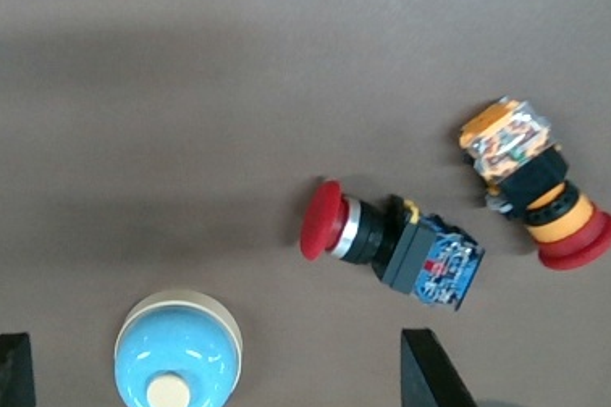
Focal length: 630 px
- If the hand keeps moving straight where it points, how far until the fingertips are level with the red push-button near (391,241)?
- 119 millimeters.
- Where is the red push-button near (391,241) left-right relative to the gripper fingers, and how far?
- Right: 73 millimeters.
